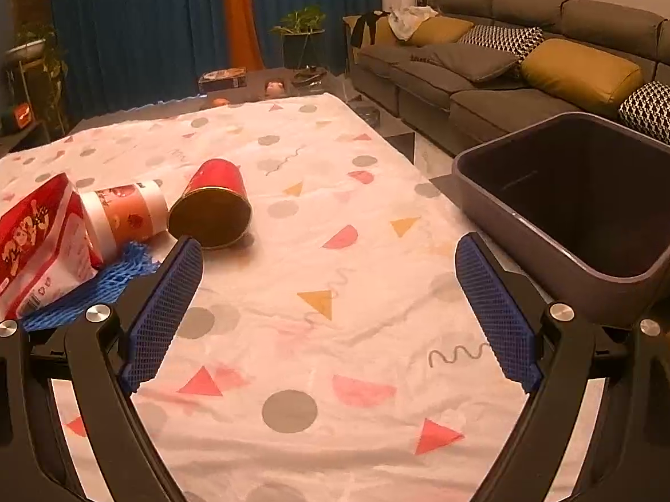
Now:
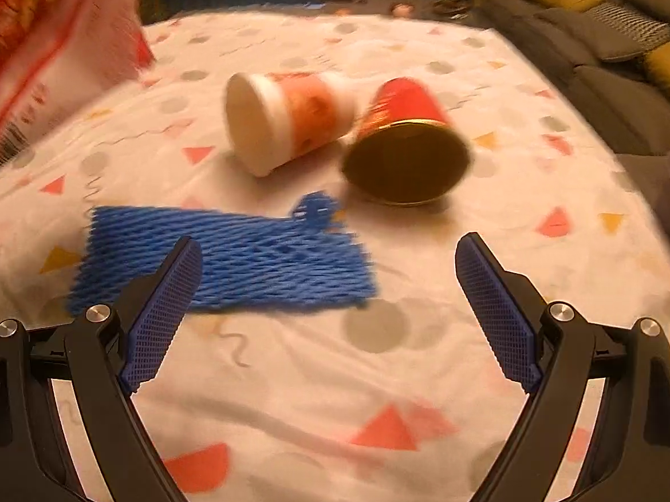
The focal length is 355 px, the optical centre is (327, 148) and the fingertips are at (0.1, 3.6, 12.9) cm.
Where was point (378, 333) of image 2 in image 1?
[194, 327]
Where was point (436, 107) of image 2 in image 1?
[233, 176]
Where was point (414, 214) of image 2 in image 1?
[226, 252]
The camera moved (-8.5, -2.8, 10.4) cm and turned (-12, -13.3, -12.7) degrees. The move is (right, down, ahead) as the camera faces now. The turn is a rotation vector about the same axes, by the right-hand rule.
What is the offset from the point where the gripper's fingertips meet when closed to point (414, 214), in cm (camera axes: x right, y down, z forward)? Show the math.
Match in image 1: (226, 252)
Lens distortion: too large to triangulate
Estimated depth ≈ 21.9 cm
Right of the camera ≈ 5.6 cm
Down from the camera ≈ 4.2 cm
Offset = (right, down, depth) − fingertips = (5.6, 4.2, 21.9) − (0.1, 3.6, 12.9) = (5.5, 0.6, 9.0) cm
Is that point where the fingertips would close? no
